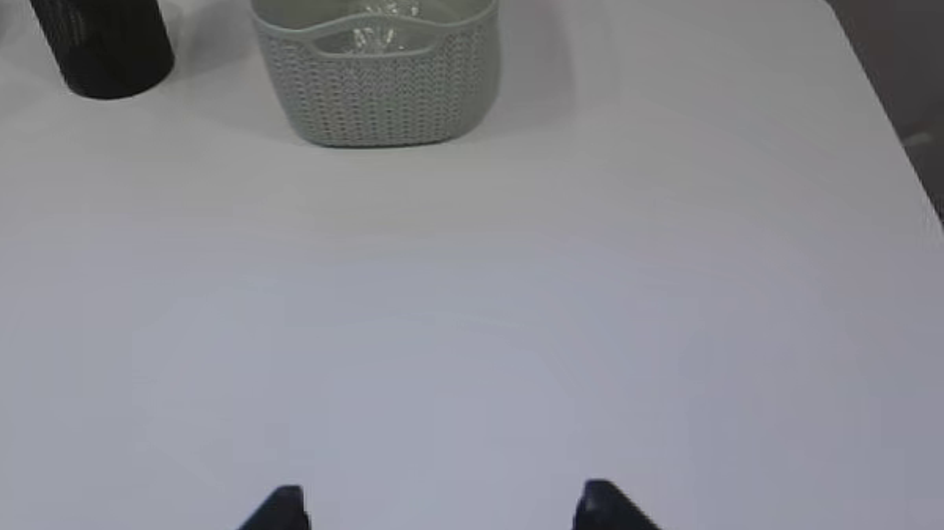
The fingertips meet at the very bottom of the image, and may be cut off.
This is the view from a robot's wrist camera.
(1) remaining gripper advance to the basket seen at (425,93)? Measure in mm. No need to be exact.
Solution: 395 millimeters.
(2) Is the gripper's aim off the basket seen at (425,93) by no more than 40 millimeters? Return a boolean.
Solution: True
